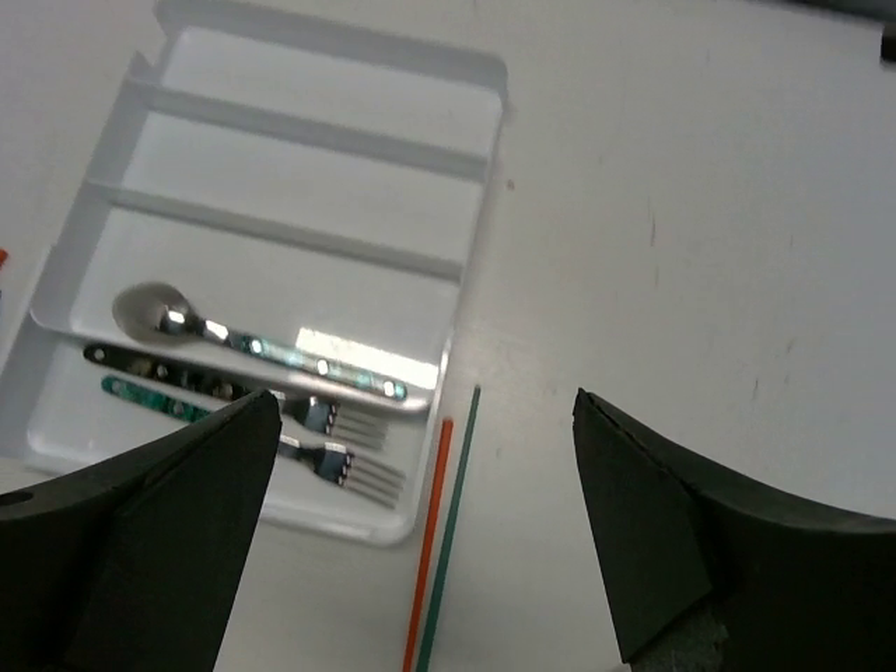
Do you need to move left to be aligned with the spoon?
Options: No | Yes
Yes
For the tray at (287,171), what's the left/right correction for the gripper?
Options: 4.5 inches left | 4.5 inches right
4.5 inches left
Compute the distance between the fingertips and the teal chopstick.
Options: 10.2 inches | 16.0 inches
10.2 inches
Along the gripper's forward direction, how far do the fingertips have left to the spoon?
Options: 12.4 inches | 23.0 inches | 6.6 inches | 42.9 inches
6.6 inches
